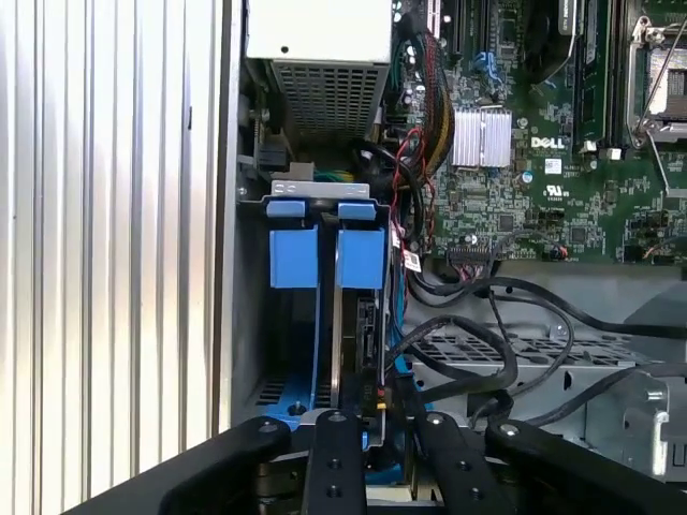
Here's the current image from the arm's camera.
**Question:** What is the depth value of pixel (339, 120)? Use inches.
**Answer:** roughly 10.2 in

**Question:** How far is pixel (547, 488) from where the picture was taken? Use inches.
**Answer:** roughly 3.5 in

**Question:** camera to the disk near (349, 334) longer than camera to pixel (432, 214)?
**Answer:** no

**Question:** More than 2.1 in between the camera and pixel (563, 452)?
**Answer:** yes

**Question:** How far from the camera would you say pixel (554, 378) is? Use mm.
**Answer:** roughly 251 mm

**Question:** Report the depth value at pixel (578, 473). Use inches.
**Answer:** roughly 3.2 in

